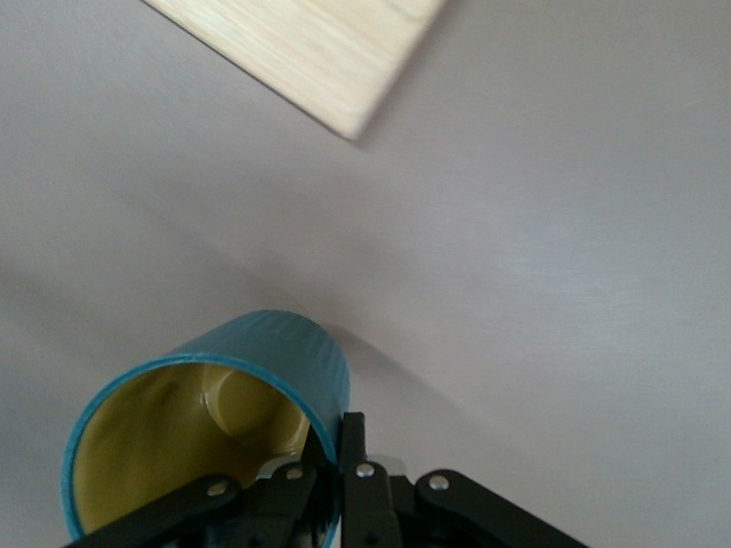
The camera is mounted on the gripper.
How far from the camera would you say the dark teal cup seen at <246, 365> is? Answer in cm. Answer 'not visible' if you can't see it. The dark teal cup seen at <246, 365> sits about 12.5 cm away.
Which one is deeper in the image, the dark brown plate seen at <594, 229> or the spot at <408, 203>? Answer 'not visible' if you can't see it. not visible
